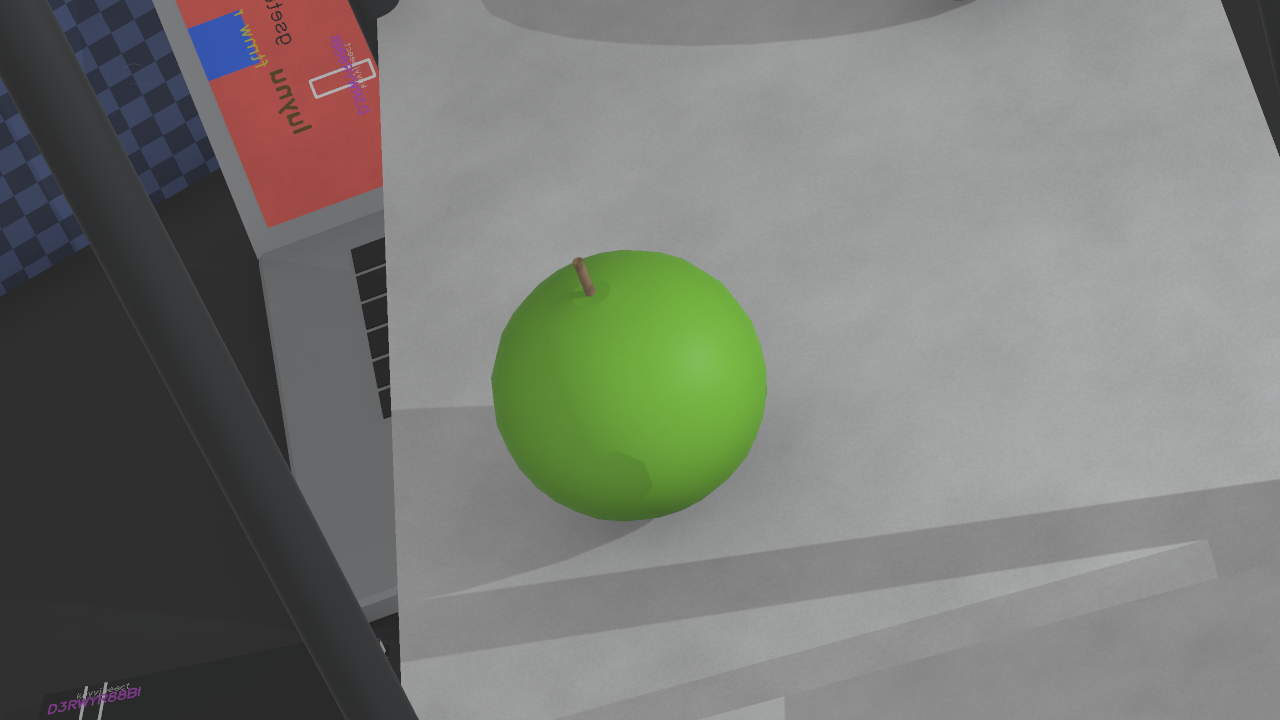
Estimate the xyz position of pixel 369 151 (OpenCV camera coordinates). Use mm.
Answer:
(-112, -86, 1403)

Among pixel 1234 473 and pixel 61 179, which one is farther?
pixel 1234 473

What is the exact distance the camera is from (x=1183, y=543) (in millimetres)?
760

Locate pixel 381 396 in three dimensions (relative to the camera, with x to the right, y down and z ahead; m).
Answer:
(-0.100, 0.014, 1.318)

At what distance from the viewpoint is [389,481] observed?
50.44 inches

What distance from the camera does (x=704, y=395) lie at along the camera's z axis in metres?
0.781

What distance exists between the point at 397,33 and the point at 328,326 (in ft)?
1.215

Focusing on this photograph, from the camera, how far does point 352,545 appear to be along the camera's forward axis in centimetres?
126.1

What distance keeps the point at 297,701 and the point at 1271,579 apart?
13.66 inches

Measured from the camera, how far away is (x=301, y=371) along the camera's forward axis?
1.347 meters

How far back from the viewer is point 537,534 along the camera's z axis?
0.826 metres

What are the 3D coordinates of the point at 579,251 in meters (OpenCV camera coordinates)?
(-0.016, -0.029, 0.903)

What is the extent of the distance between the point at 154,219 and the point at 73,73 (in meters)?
0.039

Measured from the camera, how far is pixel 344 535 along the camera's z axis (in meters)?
1.266

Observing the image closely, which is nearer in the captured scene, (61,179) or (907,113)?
(61,179)

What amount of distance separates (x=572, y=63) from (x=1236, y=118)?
0.663 ft

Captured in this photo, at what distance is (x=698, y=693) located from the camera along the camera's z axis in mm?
777

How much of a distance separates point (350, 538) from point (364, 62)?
0.749 ft

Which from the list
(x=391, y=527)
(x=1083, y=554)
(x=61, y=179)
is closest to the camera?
(x=61, y=179)

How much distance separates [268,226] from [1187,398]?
2.233 feet

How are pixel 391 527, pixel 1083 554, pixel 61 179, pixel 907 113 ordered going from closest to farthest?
pixel 61 179, pixel 1083 554, pixel 907 113, pixel 391 527

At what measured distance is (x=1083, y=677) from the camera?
1104 mm

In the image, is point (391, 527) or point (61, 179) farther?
point (391, 527)
